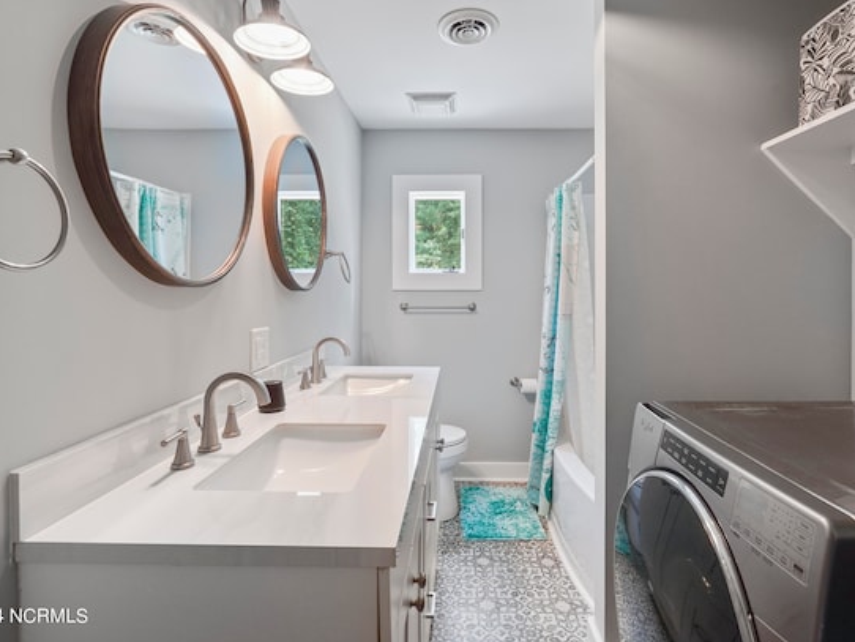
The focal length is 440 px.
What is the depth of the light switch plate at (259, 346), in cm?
141.1
